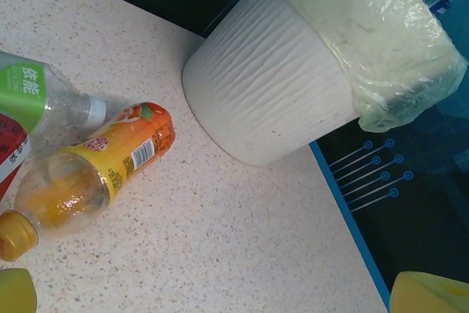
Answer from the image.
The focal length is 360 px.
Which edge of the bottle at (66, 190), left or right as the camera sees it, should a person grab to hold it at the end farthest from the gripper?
Left
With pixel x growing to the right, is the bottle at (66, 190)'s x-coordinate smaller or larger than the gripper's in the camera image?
Smaller
